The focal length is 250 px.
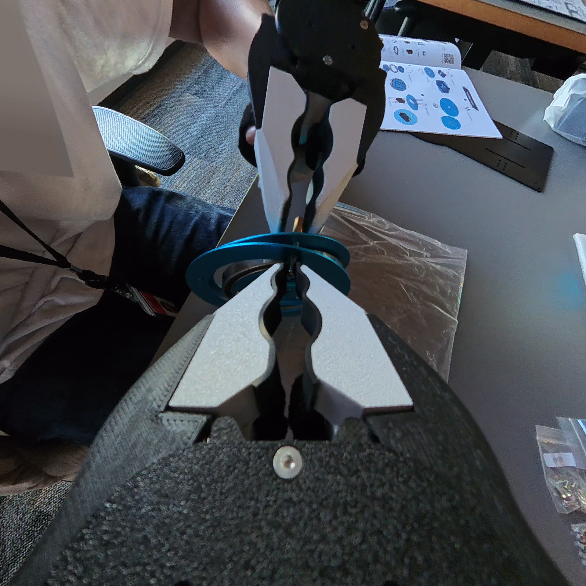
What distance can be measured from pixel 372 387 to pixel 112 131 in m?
0.646

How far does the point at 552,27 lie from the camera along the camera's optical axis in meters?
0.668

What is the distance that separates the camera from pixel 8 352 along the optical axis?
328 mm

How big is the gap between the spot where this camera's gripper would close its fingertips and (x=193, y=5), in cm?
36.3

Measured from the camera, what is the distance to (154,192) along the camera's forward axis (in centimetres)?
49.8

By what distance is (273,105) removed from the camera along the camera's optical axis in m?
0.146

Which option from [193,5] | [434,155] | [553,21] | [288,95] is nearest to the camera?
[288,95]

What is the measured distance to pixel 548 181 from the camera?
0.382 m

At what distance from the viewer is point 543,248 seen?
0.322 metres

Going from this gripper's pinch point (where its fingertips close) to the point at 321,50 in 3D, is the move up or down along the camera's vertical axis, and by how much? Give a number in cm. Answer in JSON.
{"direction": "up", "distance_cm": 13.5}

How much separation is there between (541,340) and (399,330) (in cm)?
16.1

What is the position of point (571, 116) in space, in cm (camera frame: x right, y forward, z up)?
(47.3, 41.7, 29.9)

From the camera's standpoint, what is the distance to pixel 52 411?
1.116 ft

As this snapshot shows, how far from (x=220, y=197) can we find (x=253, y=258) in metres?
1.248

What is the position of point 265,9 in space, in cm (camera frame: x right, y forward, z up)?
(-2.7, 24.3, 28.1)

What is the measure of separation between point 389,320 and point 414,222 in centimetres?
14.5

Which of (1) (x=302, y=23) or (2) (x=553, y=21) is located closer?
(1) (x=302, y=23)

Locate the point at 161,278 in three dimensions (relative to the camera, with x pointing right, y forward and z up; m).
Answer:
(-0.248, 0.465, 0.027)

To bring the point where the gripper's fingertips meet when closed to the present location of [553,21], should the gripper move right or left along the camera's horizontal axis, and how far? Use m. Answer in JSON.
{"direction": "right", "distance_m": 0.712}

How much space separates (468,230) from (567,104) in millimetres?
347

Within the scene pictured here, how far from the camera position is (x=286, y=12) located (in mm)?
147

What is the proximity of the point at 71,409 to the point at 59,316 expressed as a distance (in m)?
0.130

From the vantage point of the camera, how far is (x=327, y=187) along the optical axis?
152 mm

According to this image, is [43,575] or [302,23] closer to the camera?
[43,575]

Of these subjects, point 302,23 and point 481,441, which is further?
point 302,23

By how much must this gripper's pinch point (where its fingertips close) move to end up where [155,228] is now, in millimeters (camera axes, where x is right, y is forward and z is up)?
(-257, 308, 105)

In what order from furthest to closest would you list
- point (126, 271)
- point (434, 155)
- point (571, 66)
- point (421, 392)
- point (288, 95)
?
point (571, 66)
point (126, 271)
point (434, 155)
point (288, 95)
point (421, 392)
